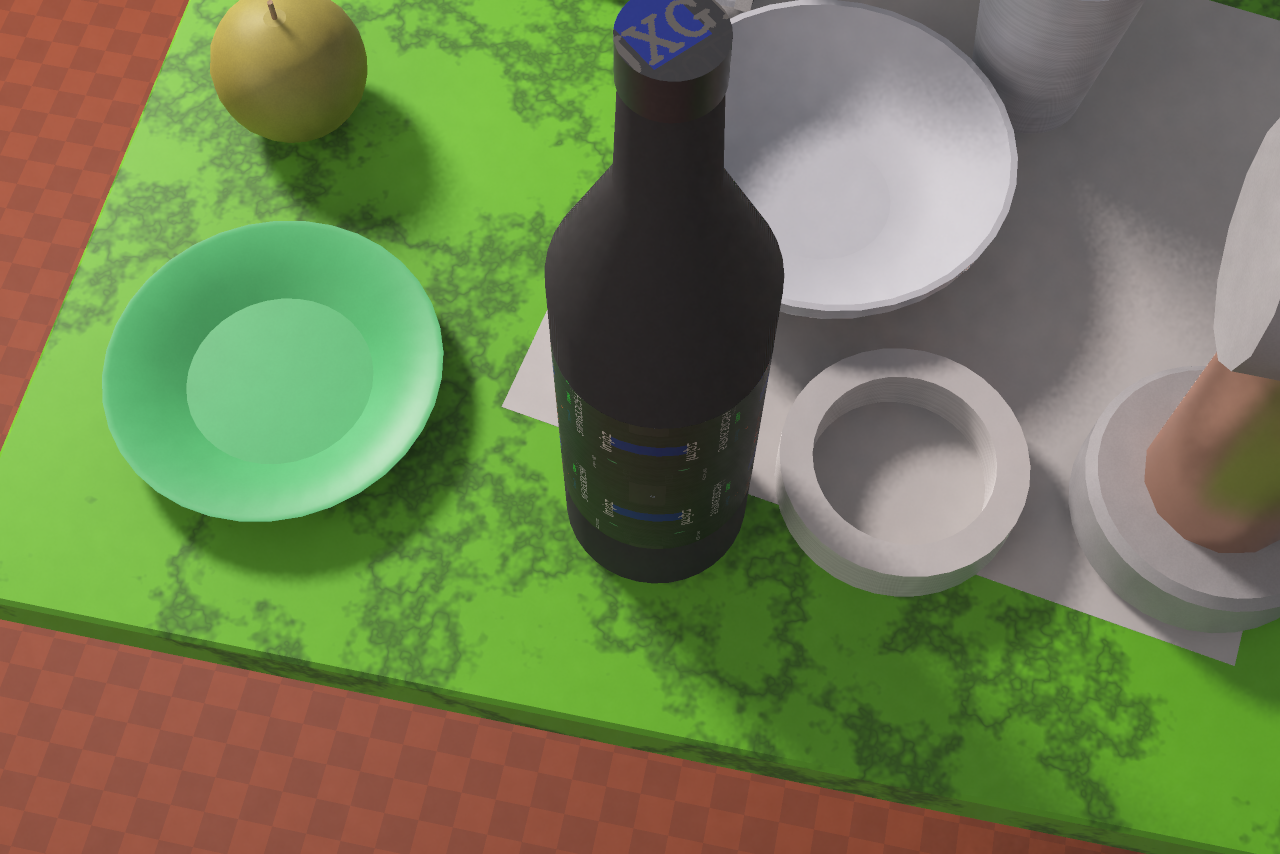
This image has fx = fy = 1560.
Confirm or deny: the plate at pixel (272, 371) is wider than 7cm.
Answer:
Yes.
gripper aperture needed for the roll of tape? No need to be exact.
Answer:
Approximately 10cm.
